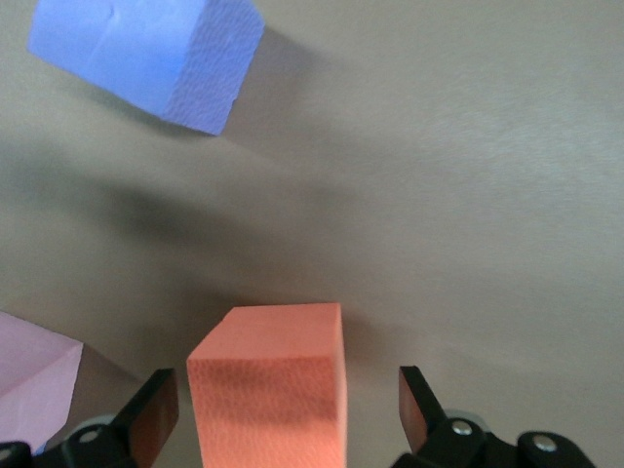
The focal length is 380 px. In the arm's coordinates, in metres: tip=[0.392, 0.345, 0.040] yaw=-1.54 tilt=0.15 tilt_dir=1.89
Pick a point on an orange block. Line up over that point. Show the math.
Orange block: pixel (267, 379)
Where the gripper would land: (289, 372)
Gap right in the picture ~ -0.004 m
Gap up in the picture ~ 0.009 m
Picture right, in the arm's axes = (cos(yaw), sin(yaw)) = (cos(-1.54), sin(-1.54)) = (0.031, -1.000)
Picture up, in the arm's axes = (-sin(yaw), cos(yaw)) = (1.000, 0.031)
Move = gap right * picture right + gap up * picture up = -0.004 * (0.031, -1.000) + 0.009 * (1.000, 0.031) = (0.009, 0.004) m
Target = tip + move = (0.392, 0.345) + (0.009, 0.004) = (0.401, 0.349) m
Distance to move = sqrt(0.009**2 + 0.004**2) = 0.010 m
Already lined up (within 0.02 m)? 0.010 < 0.02, so yes
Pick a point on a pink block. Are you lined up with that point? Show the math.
Pink block: pixel (40, 360)
Where the gripper would land: (289, 372)
Gap right in the picture ~ -0.136 m
Gap up in the picture ~ -0.009 m, ignoring height (the point only appears above the landing spot because of the viewpoint)
Picture right, in the arm's axes = (cos(yaw), sin(yaw)) = (cos(-1.54), sin(-1.54)) = (0.031, -1.000)
Picture up, in the arm's axes = (-sin(yaw), cos(yaw)) = (1.000, 0.031)
Move = gap right * picture right + gap up * picture up = -0.136 * (0.031, -1.000) + (-0.009) * (1.000, 0.031) = (-0.013, 0.136) m
Target = tip + move = (0.392, 0.345) + (-0.013, 0.136) = (0.379, 0.481) m
Distance to move = sqrt((-0.013)**2 + 0.136**2) = 0.137 m
Lined up (within 0.02 m)? 0.137 >= 0.02, so no
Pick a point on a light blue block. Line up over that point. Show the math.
Light blue block: pixel (174, 58)
Where the gripper would land: (289, 372)
Gap right in the picture ~ -0.034 m
Gap up in the picture ~ 0.126 m
Picture right, in the arm's axes = (cos(yaw), sin(yaw)) = (cos(-1.54), sin(-1.54)) = (0.031, -1.000)
Picture up, in the arm's axes = (-sin(yaw), cos(yaw)) = (1.000, 0.031)
Move = gap right * picture right + gap up * picture up = -0.034 * (0.031, -1.000) + 0.126 * (1.000, 0.031) = (0.125, 0.038) m
Target = tip + move = (0.392, 0.345) + (0.125, 0.038) = (0.517, 0.383) m
Distance to move = sqrt(0.125**2 + 0.038**2) = 0.131 m
Already lined up (within 0.02 m)? 0.131 >= 0.02, so no
